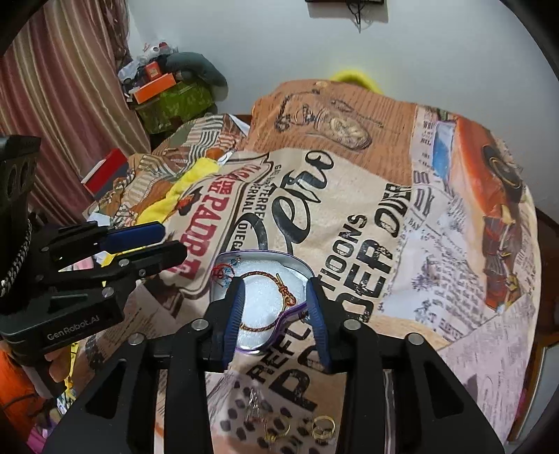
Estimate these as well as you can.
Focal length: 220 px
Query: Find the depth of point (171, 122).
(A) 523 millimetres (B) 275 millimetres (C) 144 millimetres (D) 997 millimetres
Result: D
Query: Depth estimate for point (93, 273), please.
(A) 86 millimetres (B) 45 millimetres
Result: A
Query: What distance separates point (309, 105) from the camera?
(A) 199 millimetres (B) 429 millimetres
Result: B
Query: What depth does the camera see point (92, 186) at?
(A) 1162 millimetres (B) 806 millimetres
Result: B
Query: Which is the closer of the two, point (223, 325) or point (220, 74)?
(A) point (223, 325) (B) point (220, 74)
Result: A
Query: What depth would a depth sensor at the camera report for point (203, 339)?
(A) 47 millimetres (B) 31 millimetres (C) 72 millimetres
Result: C
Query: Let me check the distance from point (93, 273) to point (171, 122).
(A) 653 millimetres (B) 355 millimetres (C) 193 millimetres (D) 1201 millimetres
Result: D
